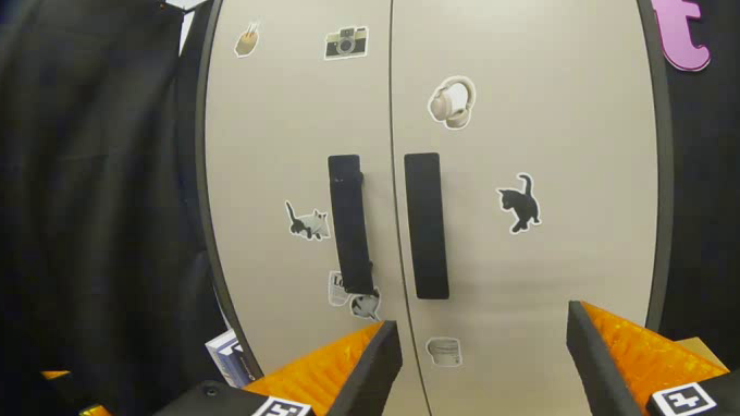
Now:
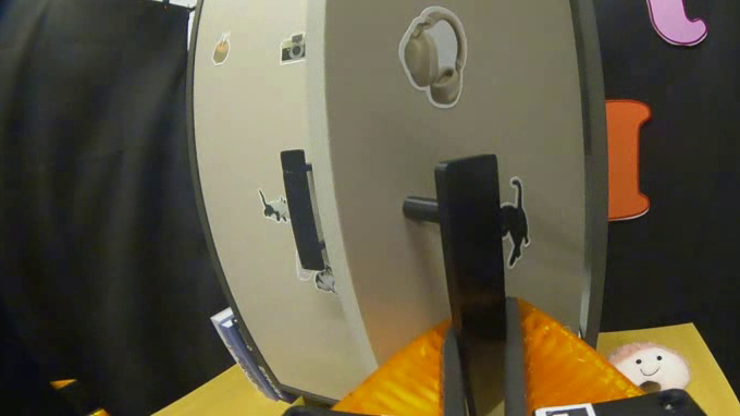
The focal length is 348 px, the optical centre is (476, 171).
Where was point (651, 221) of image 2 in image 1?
hidden
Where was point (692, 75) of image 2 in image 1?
[696, 99]
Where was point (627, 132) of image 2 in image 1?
hidden
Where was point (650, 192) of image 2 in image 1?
hidden
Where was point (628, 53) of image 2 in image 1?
hidden
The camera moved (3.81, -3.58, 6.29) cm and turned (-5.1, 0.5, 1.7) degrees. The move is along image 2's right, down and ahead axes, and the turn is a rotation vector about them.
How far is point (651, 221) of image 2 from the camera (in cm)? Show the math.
Match in image 1: hidden, so can't triangulate
Depth ≈ 57.8 cm
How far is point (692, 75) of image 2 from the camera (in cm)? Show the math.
Match in image 1: (696, 99)
Lens distortion: too large to triangulate
Depth ≈ 52.9 cm
